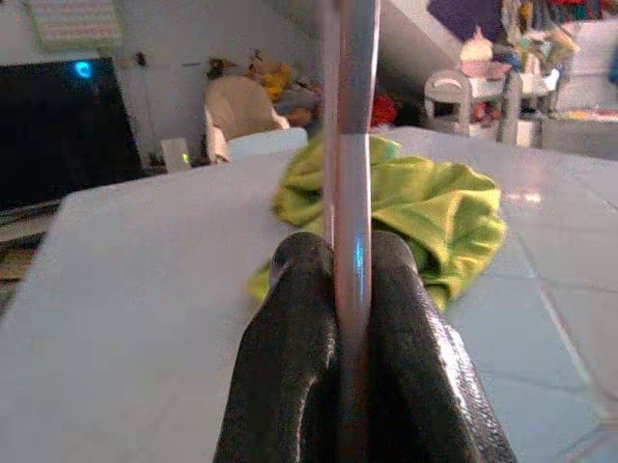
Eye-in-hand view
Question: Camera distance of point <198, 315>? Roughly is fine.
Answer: Around 12 inches

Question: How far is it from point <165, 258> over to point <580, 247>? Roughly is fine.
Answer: Around 15 inches

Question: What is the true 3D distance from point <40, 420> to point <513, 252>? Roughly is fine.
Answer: Around 14 inches

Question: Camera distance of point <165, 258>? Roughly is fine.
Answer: Around 16 inches

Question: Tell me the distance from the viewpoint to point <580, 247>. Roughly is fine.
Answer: Around 14 inches

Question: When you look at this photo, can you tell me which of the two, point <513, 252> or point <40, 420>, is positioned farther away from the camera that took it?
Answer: Point <513, 252>

